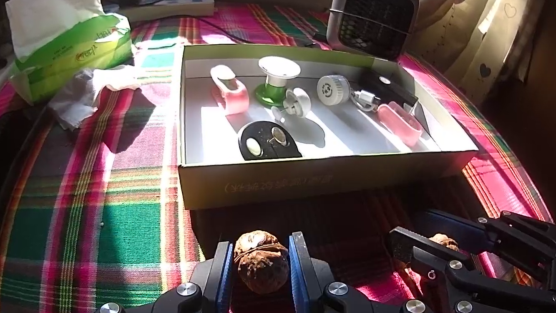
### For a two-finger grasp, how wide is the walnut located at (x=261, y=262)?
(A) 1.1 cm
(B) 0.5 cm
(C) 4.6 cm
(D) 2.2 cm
D

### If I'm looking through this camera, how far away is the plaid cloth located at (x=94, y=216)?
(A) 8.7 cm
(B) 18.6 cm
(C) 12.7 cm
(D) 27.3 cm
C

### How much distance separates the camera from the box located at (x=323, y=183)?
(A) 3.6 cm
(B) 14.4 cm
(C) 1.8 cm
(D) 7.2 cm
B

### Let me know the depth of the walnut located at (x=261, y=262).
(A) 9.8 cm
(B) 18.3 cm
A

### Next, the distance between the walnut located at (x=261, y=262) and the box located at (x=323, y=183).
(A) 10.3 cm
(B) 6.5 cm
B

